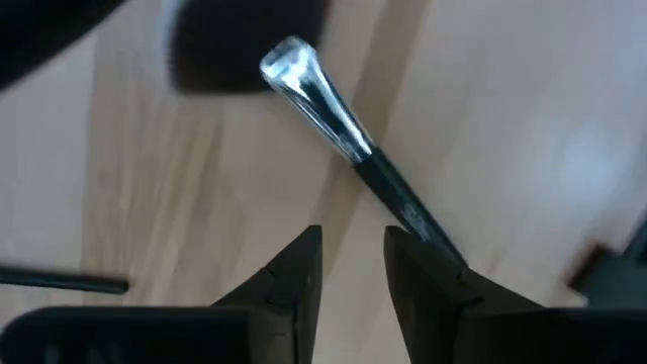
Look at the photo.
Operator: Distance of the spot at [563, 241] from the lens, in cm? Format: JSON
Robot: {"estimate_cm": 14.4}
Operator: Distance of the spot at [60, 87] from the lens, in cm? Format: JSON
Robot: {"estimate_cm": 11.2}
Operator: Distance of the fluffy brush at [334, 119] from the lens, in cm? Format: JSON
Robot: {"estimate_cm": 11.7}
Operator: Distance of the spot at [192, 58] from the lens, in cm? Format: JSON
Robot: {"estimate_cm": 11.1}
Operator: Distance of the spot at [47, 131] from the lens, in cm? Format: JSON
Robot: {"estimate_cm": 11.6}
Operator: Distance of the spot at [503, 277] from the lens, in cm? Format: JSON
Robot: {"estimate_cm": 14.8}
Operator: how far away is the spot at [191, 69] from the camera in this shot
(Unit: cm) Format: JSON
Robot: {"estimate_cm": 11.3}
